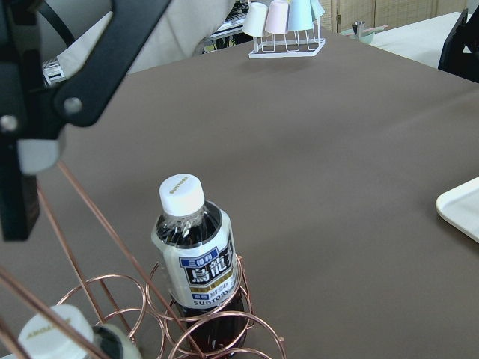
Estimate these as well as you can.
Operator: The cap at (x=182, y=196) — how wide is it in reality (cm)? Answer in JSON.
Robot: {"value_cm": 2.9}
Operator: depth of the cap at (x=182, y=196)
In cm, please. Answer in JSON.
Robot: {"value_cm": 24.0}
